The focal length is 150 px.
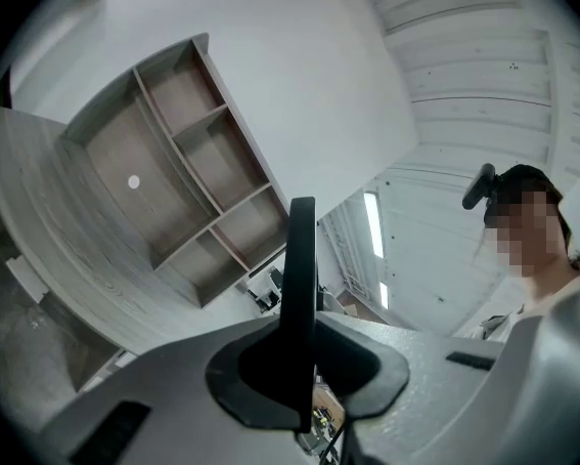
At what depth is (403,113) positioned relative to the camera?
2.960ft

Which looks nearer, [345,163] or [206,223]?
[206,223]

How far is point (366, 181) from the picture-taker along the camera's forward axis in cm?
94.7

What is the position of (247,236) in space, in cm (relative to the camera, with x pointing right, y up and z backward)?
(-20.1, -1.6, -71.3)

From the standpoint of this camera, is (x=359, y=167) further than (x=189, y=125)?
Yes

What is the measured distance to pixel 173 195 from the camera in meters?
0.51

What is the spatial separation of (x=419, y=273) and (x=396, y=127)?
253.0cm

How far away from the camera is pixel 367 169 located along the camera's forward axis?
91.7 centimetres

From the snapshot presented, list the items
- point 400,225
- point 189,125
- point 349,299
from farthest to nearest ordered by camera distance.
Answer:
point 349,299, point 400,225, point 189,125

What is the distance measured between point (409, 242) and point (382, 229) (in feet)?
2.16

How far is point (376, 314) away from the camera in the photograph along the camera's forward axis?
4.05 metres

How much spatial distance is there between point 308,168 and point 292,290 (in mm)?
743

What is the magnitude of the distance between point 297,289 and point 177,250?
61.5 centimetres

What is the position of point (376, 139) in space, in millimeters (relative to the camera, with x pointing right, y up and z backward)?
(579, 640, -871)

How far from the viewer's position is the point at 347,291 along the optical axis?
459.6cm

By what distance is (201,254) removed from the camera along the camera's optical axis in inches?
26.46

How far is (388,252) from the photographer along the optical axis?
8.795 ft

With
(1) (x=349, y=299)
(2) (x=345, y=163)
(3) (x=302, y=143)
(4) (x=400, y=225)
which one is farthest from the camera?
(1) (x=349, y=299)

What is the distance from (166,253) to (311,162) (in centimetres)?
77.4

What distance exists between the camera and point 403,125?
0.95m

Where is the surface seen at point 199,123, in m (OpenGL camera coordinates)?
(-0.282, 0.336, -0.392)

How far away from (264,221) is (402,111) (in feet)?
4.63
